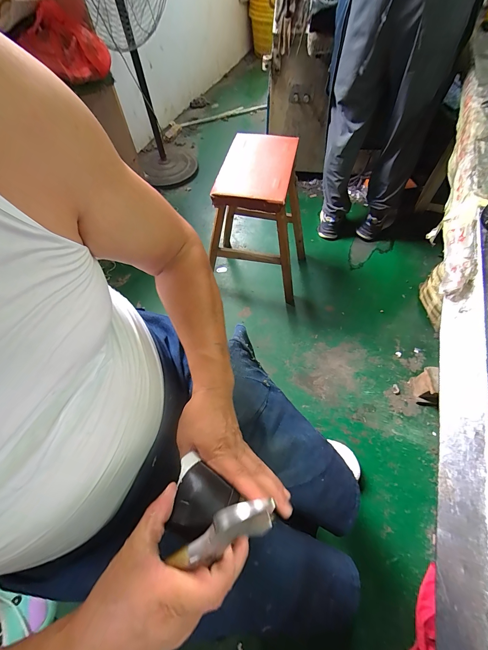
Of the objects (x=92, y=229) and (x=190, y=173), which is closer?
(x=92, y=229)

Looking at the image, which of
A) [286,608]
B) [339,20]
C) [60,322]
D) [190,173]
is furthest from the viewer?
[190,173]

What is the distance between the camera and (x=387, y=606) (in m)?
0.71

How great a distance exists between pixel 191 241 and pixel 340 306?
0.97 m

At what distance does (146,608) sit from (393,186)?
1.51 metres

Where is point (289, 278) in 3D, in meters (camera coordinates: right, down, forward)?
(0.192, -0.198, 1.156)

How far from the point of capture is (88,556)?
1.049 feet

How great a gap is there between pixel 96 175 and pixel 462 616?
471 mm

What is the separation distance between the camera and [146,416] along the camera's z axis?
325 millimetres

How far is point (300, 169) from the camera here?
1679mm

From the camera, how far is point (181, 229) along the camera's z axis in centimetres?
35.4

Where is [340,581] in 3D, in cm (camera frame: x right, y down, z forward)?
(13.0, 34.6, 36.7)

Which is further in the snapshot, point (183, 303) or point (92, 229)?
point (183, 303)

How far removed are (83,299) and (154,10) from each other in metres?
1.80

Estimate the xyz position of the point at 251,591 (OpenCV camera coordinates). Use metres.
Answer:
(0.010, 0.338, 0.344)

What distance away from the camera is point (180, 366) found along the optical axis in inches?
16.72

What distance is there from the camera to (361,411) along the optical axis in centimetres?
96.5

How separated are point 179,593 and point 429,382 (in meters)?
0.99

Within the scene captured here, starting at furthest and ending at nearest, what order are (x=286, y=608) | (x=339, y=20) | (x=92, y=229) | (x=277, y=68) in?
1. (x=277, y=68)
2. (x=339, y=20)
3. (x=286, y=608)
4. (x=92, y=229)

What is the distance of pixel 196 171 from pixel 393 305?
1.47 meters

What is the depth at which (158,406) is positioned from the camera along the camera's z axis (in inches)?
13.72

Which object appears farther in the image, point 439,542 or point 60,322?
point 439,542

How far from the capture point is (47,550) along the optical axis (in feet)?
0.87
